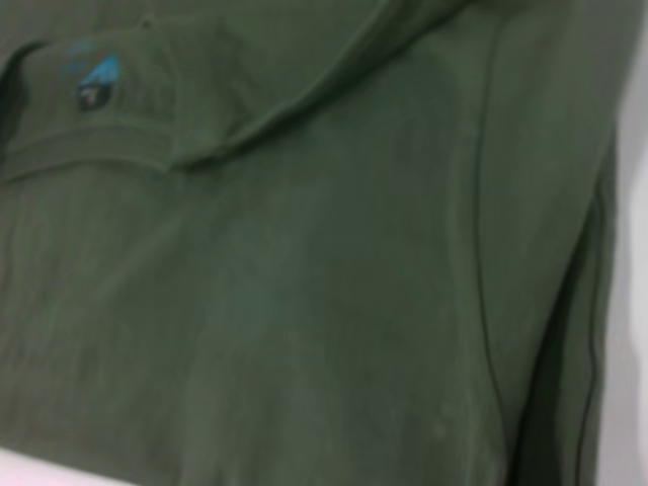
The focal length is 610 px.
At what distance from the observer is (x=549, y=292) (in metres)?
0.212

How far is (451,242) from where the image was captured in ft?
0.753

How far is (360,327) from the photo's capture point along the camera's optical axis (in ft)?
0.779

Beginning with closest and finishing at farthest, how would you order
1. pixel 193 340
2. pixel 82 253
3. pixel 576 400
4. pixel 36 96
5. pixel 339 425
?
1. pixel 576 400
2. pixel 339 425
3. pixel 193 340
4. pixel 82 253
5. pixel 36 96

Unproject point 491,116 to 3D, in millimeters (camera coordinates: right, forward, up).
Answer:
(62, 236, 49)

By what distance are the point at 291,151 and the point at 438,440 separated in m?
0.138

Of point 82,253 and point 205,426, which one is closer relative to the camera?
point 205,426

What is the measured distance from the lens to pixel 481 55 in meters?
0.246

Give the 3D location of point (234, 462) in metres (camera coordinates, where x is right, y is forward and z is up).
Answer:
(-0.038, 0.244, -0.086)

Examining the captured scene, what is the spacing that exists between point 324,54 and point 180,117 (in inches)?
3.17

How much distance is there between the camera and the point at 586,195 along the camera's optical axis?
0.213 metres

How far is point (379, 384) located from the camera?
0.748ft

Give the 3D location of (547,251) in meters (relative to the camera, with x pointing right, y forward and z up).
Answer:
(0.075, 0.214, -0.002)

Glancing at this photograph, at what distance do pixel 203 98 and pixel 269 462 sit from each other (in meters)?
0.176

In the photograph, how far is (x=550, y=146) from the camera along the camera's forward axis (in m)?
0.222

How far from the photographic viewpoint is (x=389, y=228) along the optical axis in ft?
0.802

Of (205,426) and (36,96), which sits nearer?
(205,426)

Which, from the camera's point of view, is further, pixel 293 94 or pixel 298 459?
pixel 293 94

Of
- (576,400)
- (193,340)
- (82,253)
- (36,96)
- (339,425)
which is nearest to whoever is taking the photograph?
(576,400)

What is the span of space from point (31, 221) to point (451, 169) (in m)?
0.228

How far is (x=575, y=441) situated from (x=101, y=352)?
20.6 cm

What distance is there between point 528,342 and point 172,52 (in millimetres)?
233

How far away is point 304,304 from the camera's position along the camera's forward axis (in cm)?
25.1
